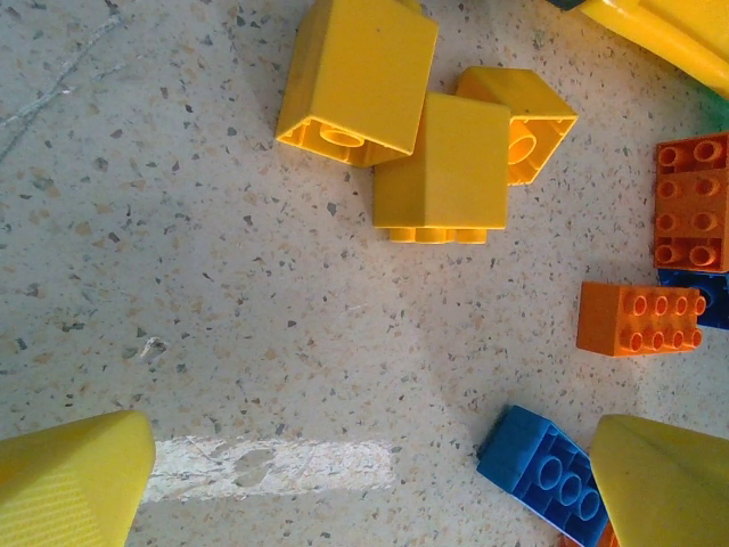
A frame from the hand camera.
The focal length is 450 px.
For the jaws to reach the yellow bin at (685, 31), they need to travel 12 centimetres right, 8 centimetres up and 12 centimetres forward.
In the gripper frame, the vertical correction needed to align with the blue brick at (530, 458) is 6 centimetres down.
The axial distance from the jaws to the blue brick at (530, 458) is 5 centimetres.
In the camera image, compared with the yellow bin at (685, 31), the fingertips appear lower.
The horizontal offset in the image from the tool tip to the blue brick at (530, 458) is 6 centimetres right.
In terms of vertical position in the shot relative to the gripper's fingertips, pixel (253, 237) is further up.
